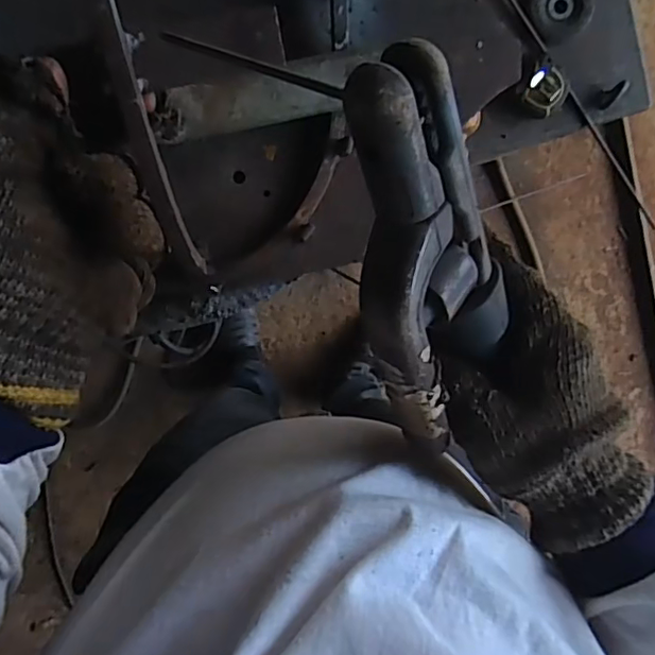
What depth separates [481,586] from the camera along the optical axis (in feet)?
0.82

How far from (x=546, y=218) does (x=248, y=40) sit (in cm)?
111.9

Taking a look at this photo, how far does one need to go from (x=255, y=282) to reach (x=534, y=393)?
0.20 m

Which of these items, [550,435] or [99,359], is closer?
[550,435]

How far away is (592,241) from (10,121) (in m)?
1.25

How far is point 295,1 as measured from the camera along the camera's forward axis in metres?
0.38

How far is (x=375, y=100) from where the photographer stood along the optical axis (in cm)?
18.4

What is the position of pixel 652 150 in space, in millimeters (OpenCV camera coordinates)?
(706, -385, 1269)

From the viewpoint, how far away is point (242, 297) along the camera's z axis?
0.41 metres

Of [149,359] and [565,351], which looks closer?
[565,351]

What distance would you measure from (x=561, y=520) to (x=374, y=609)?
124mm

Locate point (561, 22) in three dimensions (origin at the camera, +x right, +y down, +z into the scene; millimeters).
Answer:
(273, -356, 686)

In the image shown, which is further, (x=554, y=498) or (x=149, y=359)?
(x=149, y=359)

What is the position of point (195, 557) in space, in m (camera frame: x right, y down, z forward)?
(-0.055, 0.096, 0.254)

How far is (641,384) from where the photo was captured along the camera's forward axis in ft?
4.33

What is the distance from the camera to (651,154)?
127.1 cm

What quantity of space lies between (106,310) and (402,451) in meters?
0.16

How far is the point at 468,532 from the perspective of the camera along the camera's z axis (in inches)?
10.30

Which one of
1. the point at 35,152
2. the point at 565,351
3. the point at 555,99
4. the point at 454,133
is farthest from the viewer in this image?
the point at 555,99

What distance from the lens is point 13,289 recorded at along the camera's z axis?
0.823ft

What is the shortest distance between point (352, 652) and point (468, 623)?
0.06 metres

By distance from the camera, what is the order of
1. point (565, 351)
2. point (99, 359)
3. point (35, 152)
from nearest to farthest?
point (35, 152)
point (565, 351)
point (99, 359)

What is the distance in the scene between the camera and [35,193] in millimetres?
254
